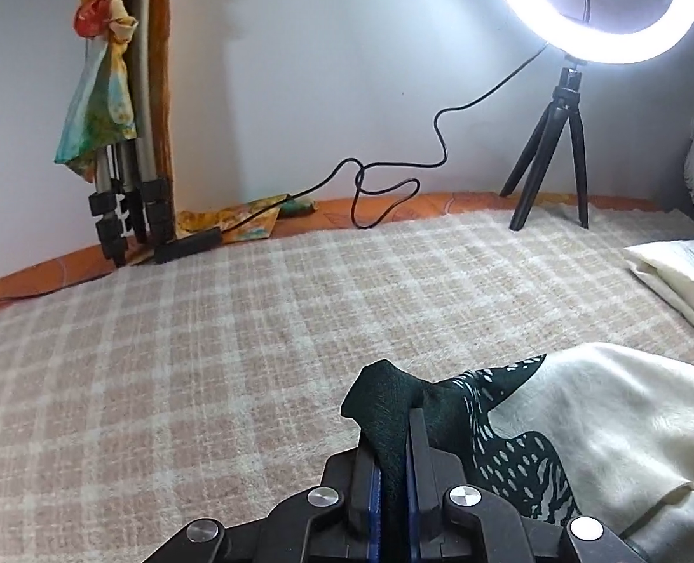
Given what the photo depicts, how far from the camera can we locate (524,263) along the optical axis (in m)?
0.319

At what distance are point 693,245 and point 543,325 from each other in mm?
278

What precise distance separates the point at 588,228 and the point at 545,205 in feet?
0.214

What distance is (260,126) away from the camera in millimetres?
357

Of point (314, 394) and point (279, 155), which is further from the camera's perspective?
point (279, 155)

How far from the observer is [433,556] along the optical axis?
0.193 ft

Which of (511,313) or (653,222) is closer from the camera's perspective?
(511,313)

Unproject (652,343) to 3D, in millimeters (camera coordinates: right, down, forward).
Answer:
(238, 44, 235)

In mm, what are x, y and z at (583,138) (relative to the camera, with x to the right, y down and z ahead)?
(253, -166, 354)

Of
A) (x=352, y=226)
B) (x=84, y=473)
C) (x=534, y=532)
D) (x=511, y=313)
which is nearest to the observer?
(x=534, y=532)

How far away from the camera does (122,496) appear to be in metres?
0.147

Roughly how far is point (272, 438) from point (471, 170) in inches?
15.20

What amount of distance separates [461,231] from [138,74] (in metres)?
0.325

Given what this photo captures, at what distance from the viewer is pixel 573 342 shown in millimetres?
236

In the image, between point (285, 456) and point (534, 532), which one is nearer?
point (534, 532)

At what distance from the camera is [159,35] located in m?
0.248

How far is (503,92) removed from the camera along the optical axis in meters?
0.392

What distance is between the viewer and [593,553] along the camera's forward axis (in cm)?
4.7

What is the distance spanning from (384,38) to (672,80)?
528 mm

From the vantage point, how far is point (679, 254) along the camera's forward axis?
0.295 m

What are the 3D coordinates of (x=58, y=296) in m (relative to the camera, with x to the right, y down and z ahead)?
(-0.260, 0.006, 0.279)

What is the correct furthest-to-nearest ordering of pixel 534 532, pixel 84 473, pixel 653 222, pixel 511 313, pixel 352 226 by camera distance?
pixel 653 222, pixel 352 226, pixel 511 313, pixel 84 473, pixel 534 532

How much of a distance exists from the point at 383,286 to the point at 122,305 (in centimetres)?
20.2
